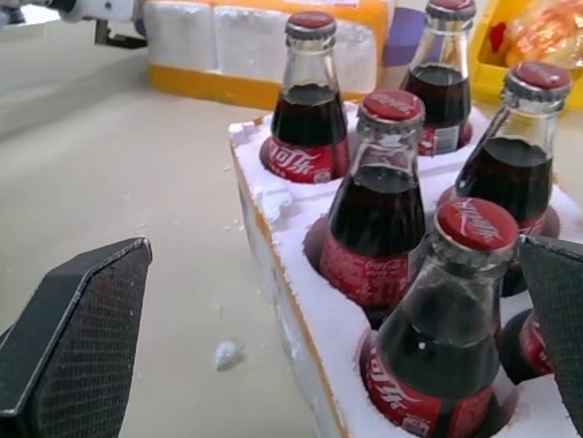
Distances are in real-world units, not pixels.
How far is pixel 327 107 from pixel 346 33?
0.696 ft

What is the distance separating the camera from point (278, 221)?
0.300 meters

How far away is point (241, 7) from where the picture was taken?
50.4cm

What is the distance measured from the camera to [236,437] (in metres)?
0.309

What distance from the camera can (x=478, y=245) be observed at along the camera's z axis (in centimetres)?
16.8

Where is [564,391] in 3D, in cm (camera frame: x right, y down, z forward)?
(4.5, 2.8, 8.9)

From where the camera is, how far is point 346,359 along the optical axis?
0.236m

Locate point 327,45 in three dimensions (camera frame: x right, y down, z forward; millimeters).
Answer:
(20, -98, 301)

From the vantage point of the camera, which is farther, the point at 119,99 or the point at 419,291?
the point at 119,99

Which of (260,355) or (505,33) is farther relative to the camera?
(505,33)

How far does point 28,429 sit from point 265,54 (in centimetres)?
50.2

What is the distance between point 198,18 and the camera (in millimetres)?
511

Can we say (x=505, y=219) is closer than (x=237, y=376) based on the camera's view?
Yes

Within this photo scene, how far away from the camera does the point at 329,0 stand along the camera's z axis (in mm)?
515

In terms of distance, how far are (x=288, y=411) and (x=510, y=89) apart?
217 mm

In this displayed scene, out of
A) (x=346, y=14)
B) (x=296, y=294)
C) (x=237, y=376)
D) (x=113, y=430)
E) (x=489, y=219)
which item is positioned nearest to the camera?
(x=113, y=430)

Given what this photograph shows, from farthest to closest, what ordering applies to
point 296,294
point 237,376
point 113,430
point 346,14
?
1. point 346,14
2. point 237,376
3. point 296,294
4. point 113,430

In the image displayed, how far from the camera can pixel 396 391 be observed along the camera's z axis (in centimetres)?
21.0

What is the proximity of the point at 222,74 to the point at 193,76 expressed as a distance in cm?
3.5

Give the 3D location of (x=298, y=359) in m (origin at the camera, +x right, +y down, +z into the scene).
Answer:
(0.004, 0.078, 0.297)

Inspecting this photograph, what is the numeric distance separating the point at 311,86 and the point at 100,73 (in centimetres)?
40.7

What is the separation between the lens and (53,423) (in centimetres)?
5.9

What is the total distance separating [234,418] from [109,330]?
0.865ft
